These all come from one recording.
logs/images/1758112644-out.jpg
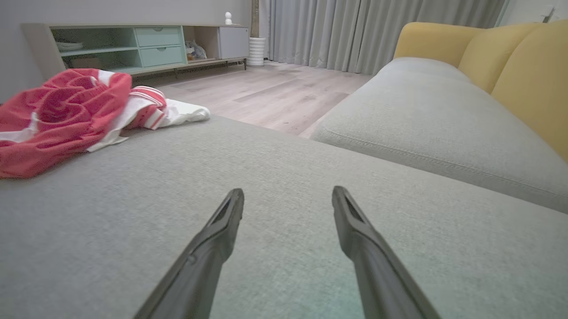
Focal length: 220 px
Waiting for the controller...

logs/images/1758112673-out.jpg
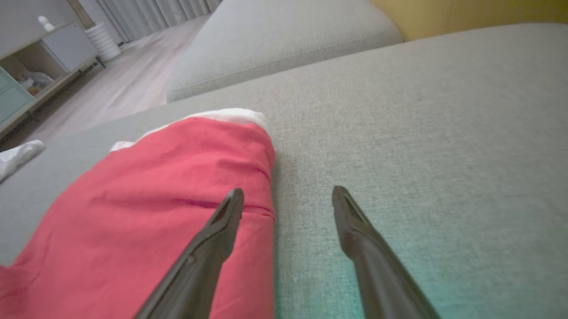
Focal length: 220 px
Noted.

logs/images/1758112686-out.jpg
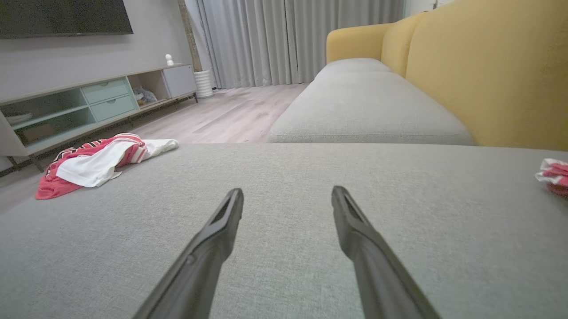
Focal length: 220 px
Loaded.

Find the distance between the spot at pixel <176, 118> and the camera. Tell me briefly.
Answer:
The camera is 238.8 cm from the spot at pixel <176, 118>.
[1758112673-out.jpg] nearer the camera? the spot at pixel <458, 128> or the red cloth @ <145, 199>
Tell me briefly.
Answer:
The red cloth @ <145, 199> is in front.
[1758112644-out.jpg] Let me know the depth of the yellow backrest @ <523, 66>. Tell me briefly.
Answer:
Somewhere near 84.9 cm.
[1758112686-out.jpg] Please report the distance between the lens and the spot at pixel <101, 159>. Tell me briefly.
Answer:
Roughly 40.6 cm.
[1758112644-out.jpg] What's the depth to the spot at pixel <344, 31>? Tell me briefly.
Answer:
Close to 313.9 cm.
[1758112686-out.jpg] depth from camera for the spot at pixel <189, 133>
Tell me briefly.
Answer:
Approximately 187.8 cm.
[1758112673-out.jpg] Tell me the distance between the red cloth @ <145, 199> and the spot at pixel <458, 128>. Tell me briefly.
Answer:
Around 21.8 cm.
